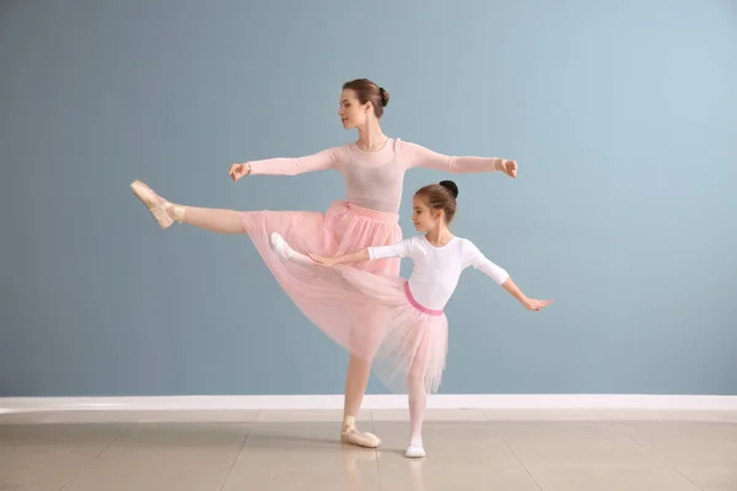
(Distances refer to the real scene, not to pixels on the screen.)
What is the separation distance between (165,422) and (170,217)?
1126 millimetres

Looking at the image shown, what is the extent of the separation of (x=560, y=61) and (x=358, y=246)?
60.0 inches

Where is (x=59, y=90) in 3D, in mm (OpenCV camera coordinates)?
(-1388, -698, 4430)

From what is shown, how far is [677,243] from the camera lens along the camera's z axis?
453cm

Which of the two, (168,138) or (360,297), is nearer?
(360,297)

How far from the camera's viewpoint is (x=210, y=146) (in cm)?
443

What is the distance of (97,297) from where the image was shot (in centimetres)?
441

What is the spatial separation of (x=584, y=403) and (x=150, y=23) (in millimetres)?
2603

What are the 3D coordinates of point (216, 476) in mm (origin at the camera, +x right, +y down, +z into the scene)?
(-485, 740, 3152)

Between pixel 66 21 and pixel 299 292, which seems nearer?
pixel 299 292

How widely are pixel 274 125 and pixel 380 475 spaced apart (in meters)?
1.86

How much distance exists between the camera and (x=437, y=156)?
12.2ft

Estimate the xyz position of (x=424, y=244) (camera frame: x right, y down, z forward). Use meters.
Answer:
(0.20, 0.00, 3.52)

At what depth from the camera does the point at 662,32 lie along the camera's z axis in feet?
14.9

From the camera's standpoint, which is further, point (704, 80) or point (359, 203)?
point (704, 80)

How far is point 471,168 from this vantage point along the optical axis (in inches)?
145

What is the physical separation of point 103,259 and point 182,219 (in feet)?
3.49

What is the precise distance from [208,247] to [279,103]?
72 centimetres

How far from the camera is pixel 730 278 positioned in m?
4.52

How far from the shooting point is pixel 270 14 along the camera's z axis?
4.45 metres

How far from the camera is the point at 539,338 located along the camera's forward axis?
14.7 ft
